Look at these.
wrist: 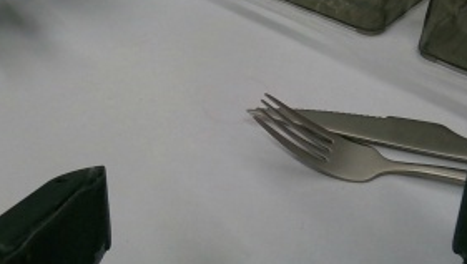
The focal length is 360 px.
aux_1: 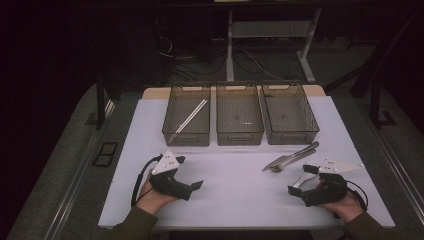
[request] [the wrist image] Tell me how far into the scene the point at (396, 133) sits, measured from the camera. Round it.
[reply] 17 centimetres
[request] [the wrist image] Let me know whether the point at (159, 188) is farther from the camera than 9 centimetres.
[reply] Yes
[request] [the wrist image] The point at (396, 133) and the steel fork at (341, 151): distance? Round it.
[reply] 3 centimetres
